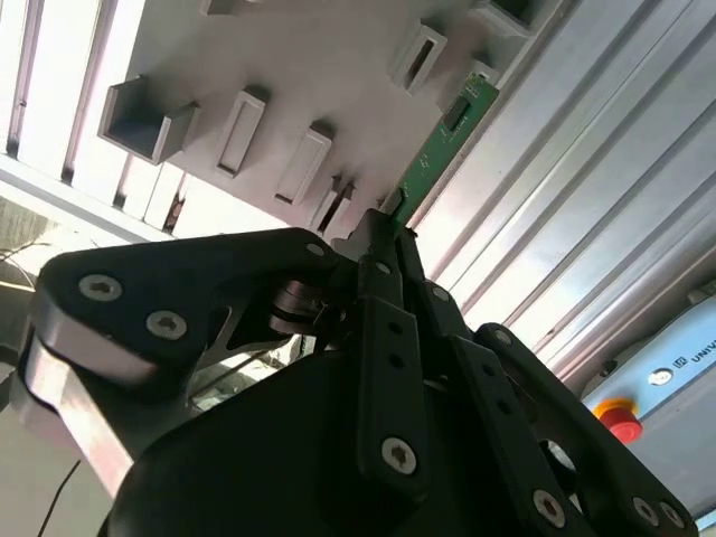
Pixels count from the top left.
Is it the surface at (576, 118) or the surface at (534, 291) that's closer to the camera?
The surface at (576, 118).
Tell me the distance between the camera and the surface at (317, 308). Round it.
12 cm.
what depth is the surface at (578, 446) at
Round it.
10 cm.
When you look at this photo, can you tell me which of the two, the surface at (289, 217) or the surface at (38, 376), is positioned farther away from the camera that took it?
The surface at (289, 217).
